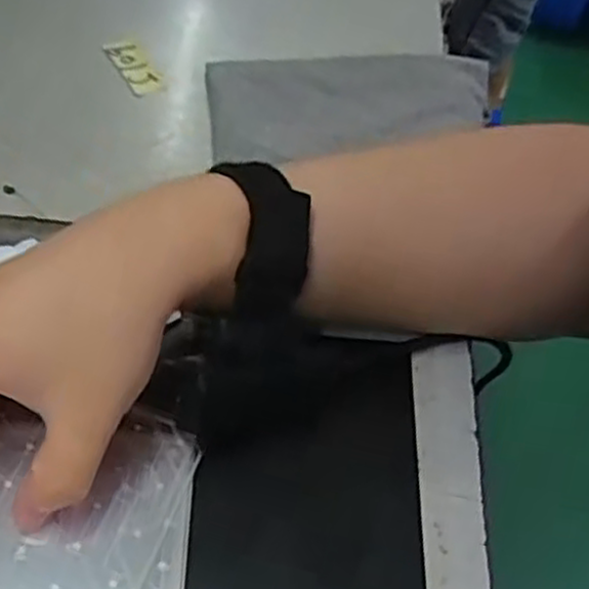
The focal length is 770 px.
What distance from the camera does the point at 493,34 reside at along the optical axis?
4.025 ft

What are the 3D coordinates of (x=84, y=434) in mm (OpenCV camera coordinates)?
(-76, 51, 265)

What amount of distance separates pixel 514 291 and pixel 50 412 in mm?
209

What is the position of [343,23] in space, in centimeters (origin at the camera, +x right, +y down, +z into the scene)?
(3.2, -19.6, 63.2)

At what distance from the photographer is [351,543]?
29.9 cm

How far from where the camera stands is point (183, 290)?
0.279 m

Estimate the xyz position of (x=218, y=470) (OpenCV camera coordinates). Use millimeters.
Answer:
(-32, 75, 313)

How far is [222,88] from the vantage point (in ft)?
1.627

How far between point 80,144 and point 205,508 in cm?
25.3

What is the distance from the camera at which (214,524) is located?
0.295 meters

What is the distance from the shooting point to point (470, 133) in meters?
0.356

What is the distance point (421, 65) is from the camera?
0.533 m

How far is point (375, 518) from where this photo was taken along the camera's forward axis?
309mm

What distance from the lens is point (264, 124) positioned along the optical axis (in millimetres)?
471
